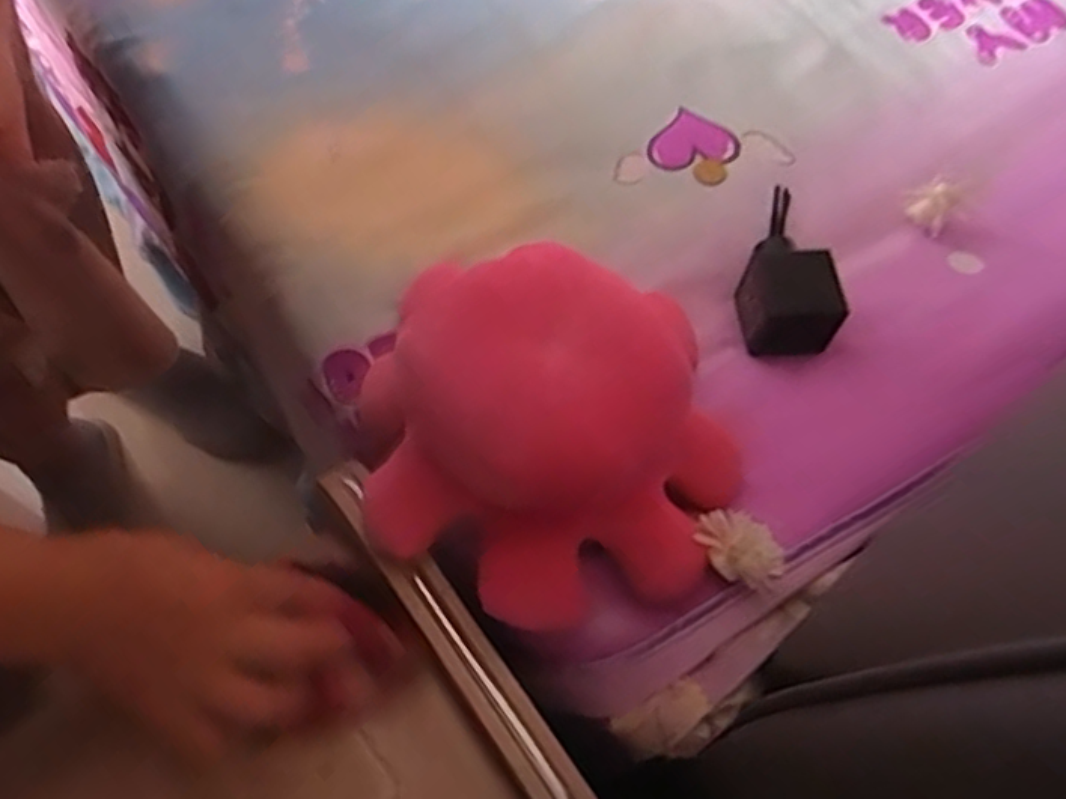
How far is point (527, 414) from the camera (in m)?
0.343
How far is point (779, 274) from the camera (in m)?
0.483
